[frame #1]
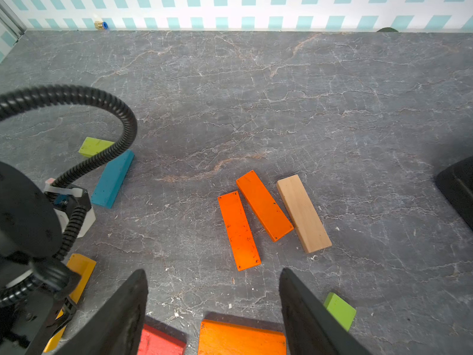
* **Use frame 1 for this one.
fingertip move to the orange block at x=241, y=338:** 29 millimetres right, 151 millimetres down and 52 millimetres forward
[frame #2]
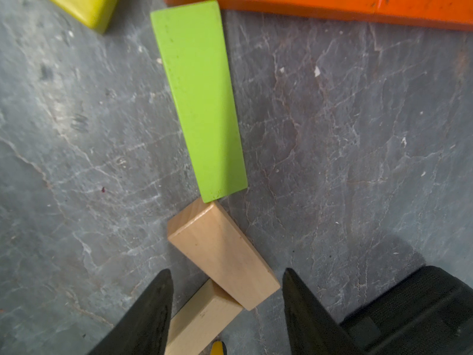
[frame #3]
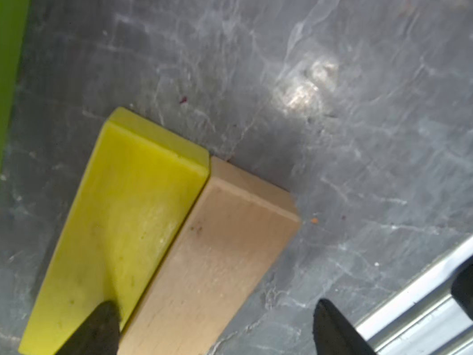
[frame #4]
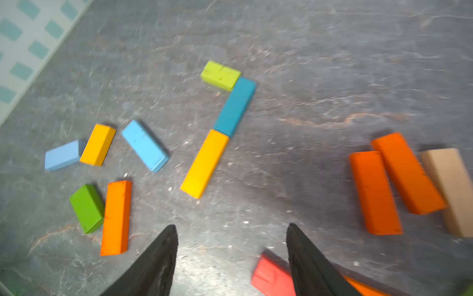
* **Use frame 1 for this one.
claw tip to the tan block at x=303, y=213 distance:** 194 millimetres
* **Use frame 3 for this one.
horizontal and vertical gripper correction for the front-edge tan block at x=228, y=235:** 2 millimetres right and 29 millimetres up
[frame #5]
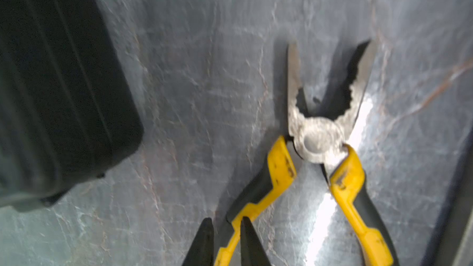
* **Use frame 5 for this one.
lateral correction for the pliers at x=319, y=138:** right
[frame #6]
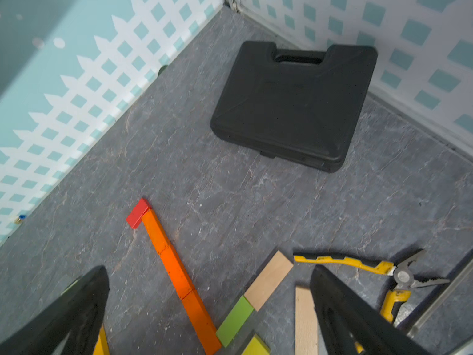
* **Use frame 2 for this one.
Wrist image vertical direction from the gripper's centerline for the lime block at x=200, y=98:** up
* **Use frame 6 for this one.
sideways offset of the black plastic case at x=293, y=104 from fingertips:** 137 millimetres right
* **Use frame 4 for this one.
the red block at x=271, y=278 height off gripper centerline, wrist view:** 124 millimetres down
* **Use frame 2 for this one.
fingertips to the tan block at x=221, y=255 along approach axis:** 21 millimetres
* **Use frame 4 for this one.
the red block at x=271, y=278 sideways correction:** 44 millimetres right
